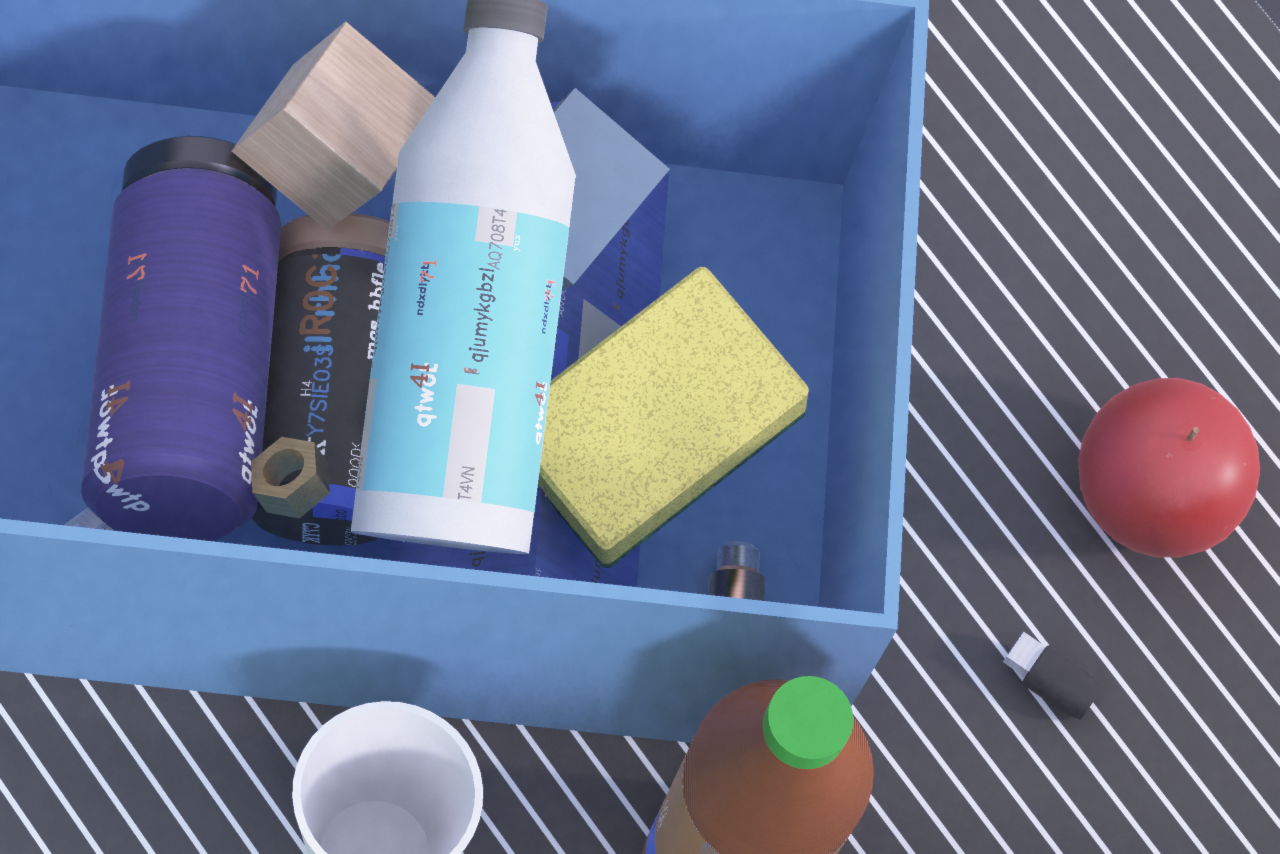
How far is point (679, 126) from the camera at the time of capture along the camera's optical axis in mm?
1584

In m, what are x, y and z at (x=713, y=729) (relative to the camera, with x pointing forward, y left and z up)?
(1.366, -0.027, -0.109)

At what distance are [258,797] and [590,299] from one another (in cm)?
23.8

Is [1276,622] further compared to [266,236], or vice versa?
[1276,622]

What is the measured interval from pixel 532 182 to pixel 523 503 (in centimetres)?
11.7

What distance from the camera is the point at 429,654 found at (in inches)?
56.99

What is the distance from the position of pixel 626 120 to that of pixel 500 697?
257 millimetres

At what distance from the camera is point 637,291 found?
153.7 cm

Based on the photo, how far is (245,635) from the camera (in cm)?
144.2

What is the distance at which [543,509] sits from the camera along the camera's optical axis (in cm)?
145.1

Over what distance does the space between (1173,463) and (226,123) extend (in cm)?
42.3

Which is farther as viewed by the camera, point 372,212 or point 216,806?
point 372,212

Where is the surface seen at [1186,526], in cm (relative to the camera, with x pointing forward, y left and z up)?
(153.4, -22.2, -4.0)

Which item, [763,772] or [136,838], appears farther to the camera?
[136,838]

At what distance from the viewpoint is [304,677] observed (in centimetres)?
148.7

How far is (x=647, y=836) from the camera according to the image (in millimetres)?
1509

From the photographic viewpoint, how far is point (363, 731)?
1437 millimetres

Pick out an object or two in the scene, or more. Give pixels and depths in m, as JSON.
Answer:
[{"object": "nut", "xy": [281, 466], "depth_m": 1.418}, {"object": "bottle", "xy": [769, 775], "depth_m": 1.336}]
